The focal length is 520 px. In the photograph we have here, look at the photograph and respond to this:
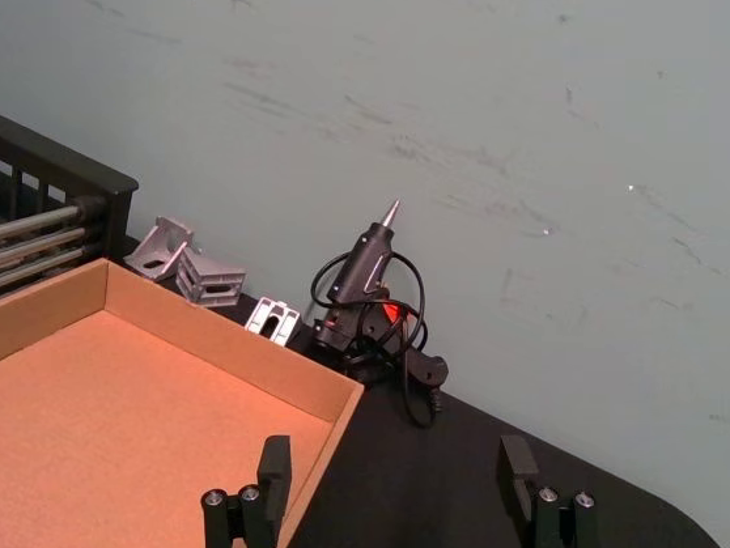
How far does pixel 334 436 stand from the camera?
282mm

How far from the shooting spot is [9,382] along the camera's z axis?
288 millimetres

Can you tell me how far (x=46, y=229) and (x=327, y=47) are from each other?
8.90 inches

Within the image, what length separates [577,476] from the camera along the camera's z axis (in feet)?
1.264

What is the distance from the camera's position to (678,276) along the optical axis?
354mm

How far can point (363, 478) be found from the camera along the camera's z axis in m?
0.314

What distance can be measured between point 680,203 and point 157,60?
409 mm

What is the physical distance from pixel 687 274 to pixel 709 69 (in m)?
0.131

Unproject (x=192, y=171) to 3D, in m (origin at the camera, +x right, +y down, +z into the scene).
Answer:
(-0.147, -0.087, 0.447)

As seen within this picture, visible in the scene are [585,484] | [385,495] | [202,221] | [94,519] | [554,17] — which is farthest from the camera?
[202,221]

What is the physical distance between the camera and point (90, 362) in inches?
12.65

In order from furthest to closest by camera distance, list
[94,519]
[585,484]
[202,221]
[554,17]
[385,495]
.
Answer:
[202,221]
[585,484]
[554,17]
[385,495]
[94,519]

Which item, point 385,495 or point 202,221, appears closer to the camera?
point 385,495

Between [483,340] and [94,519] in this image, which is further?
[483,340]

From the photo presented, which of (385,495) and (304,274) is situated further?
(304,274)

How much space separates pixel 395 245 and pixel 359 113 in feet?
0.339

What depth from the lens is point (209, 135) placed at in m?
0.432

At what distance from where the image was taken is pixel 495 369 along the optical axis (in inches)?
16.33

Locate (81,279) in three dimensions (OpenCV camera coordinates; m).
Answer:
(-0.184, 0.004, 0.337)

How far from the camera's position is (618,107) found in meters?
0.336

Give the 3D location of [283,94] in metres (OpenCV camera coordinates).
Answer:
(-0.063, -0.137, 0.402)

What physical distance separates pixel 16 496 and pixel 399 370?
24.8 cm

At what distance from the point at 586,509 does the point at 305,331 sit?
315 mm
